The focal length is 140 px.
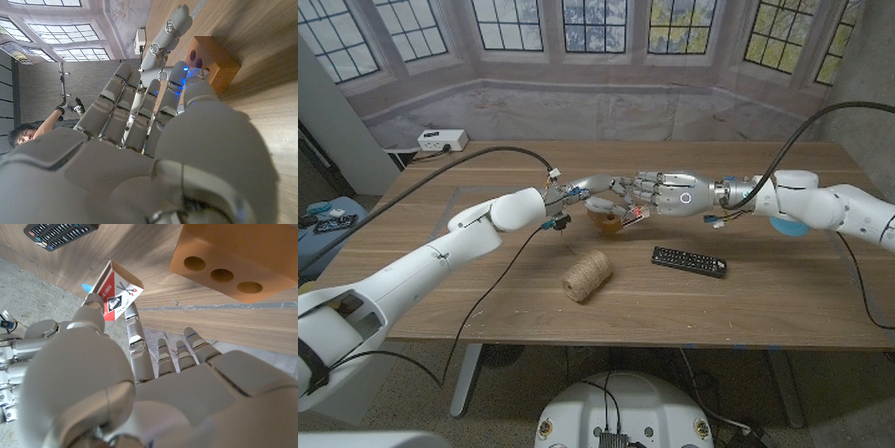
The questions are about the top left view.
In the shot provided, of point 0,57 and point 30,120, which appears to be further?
point 30,120

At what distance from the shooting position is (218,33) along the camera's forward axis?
0.278m

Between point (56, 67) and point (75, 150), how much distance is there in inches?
96.79

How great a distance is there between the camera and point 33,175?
0.155 ft

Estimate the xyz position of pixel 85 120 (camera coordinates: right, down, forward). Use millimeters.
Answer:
(-46, 6, 95)

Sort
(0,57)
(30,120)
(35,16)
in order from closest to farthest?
1. (35,16)
2. (0,57)
3. (30,120)

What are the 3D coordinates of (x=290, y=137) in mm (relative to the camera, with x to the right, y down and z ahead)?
(168, 29, 179)

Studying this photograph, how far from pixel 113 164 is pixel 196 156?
0.036 m

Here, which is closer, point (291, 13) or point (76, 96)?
point (291, 13)

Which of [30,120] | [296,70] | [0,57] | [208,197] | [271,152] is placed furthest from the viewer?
[30,120]

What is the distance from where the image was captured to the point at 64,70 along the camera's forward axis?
6.635ft

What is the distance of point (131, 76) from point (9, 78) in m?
2.522

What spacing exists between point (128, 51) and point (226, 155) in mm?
1071

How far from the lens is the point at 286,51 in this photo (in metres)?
0.178

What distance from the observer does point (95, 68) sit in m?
2.110

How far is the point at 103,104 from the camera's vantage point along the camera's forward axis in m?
0.111

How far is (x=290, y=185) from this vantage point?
0.181 meters

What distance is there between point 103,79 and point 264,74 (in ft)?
7.051

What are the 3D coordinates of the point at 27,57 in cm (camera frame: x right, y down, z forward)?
(-86.7, -35.8, 93.4)

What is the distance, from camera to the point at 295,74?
0.172 m

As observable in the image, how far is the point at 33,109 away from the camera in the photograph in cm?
191.5

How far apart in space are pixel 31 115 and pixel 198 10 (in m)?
2.440

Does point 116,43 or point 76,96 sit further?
point 76,96
